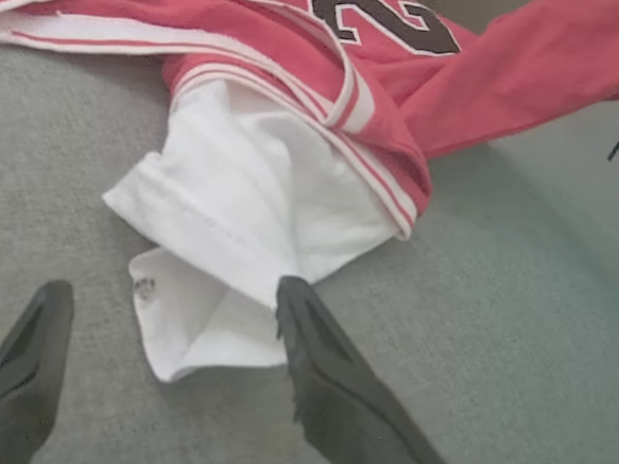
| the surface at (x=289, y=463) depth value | 5.9 inches |
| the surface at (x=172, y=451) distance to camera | 5.1 inches |
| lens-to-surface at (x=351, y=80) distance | 8.3 inches |
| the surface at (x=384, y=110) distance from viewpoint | 8.6 inches |
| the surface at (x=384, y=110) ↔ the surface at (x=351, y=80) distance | 0.7 inches |
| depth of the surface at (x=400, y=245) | 10.0 inches |
